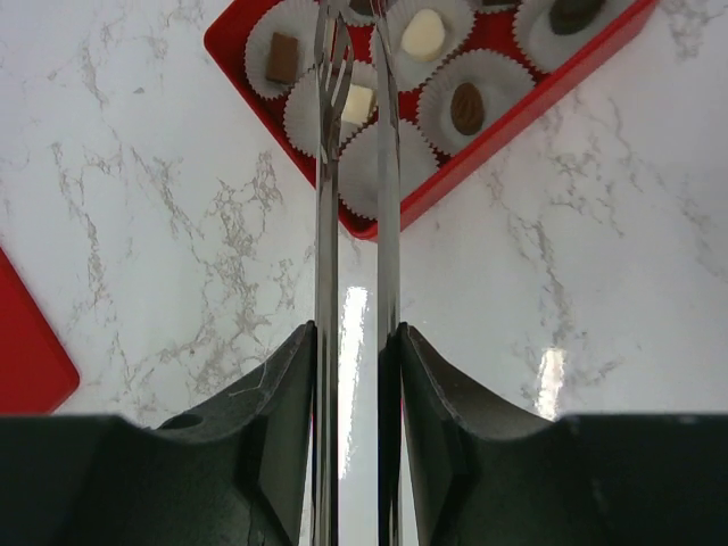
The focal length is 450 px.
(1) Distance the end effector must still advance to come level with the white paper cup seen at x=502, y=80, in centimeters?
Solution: about 22.4 centimeters
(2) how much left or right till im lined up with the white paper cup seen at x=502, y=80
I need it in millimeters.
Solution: right: 102 millimeters
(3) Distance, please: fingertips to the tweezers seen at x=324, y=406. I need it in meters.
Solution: about 0.031 meters
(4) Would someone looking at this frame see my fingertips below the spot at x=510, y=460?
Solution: no
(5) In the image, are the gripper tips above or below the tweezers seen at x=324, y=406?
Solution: above
